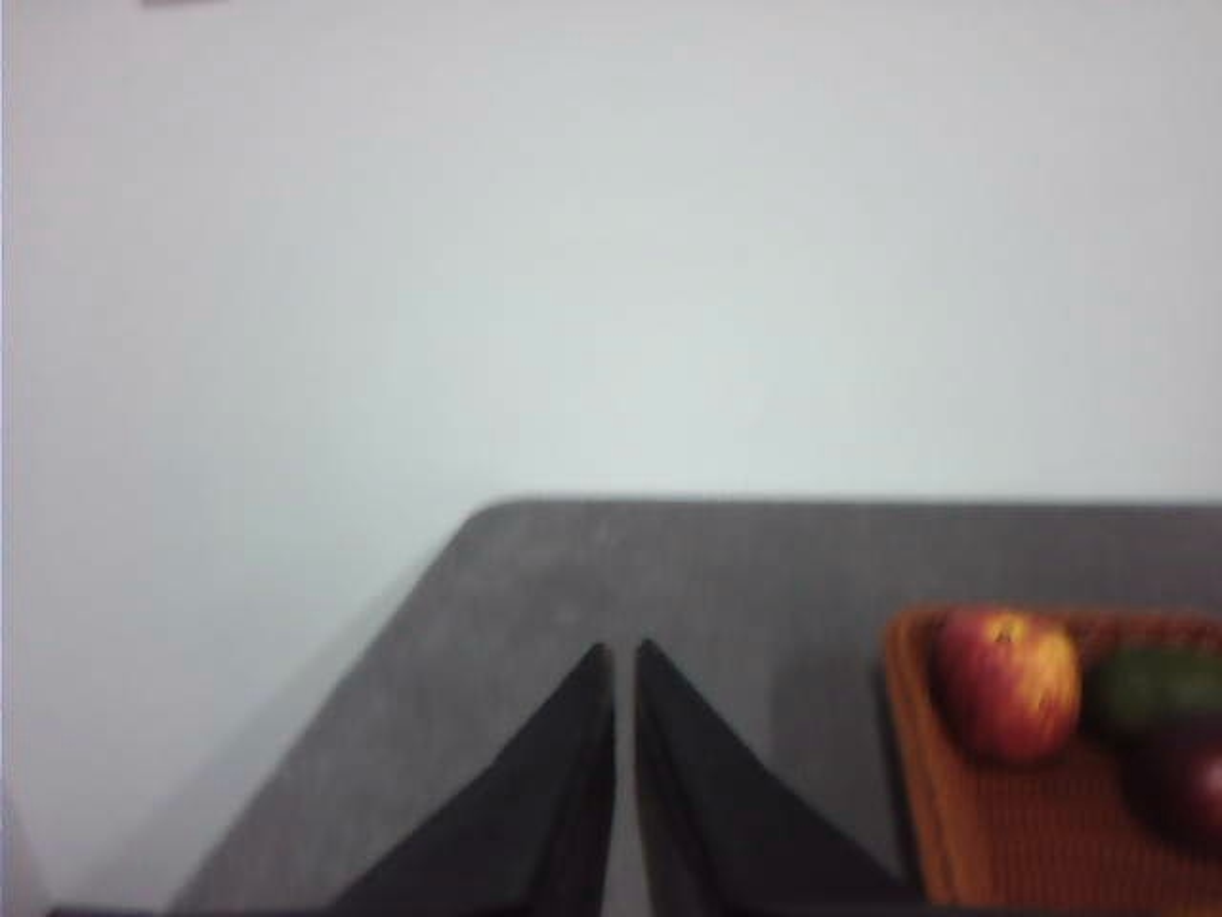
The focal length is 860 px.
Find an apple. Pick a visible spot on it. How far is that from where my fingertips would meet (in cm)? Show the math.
Where the fingertips would meet: at (632, 668), depth ≈ 12.3 cm
Apple: at (1007, 673), depth ≈ 42.3 cm
Ahead = object depth − fingertip depth = 42.3 − 12.3 = 30.0 cm
Right of the fingertips ≈ 18.4 cm
Down from the fingertips ≈ 7.4 cm
Distance = √(ahead² + right² + down²) = √(30.0² + 18.4² + 7.4²) = 36.0 cm
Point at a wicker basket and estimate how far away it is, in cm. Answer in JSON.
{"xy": [1051, 835], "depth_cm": 40.1}
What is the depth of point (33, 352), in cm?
76.7
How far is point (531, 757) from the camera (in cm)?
9.0
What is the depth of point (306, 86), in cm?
68.6
